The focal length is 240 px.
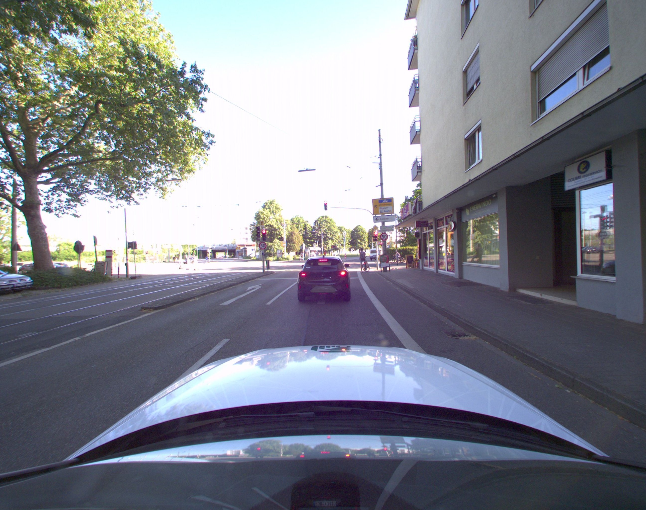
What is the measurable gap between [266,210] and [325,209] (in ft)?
131

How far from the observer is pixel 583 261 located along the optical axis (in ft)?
17.4

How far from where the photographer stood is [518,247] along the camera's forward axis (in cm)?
733

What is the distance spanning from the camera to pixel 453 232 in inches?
440

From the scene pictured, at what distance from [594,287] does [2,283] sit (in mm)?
21631

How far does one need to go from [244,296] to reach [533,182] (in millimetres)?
10050

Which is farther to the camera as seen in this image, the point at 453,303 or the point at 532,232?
the point at 532,232

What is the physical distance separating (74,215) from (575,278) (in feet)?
92.5

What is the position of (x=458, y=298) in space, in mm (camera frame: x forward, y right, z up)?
(6867, 3719, -1262)

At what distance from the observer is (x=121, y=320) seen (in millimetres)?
5714

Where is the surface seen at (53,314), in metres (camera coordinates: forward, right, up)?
(6.54, -7.41, -1.63)

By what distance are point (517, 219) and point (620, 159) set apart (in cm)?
325

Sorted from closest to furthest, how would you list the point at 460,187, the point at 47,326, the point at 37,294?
the point at 47,326 → the point at 460,187 → the point at 37,294

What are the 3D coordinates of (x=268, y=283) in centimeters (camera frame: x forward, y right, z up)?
(1269, -312, -154)

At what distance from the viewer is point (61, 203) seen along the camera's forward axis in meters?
18.2

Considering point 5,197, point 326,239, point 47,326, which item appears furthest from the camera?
point 326,239

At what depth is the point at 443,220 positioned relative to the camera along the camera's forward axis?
42.1ft

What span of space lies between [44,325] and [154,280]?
12.0 m

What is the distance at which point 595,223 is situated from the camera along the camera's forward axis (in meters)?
4.92

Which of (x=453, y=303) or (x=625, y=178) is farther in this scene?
(x=453, y=303)

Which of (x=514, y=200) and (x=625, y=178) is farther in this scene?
(x=514, y=200)

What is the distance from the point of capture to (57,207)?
18.3 m

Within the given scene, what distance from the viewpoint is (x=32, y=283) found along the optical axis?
12.5m
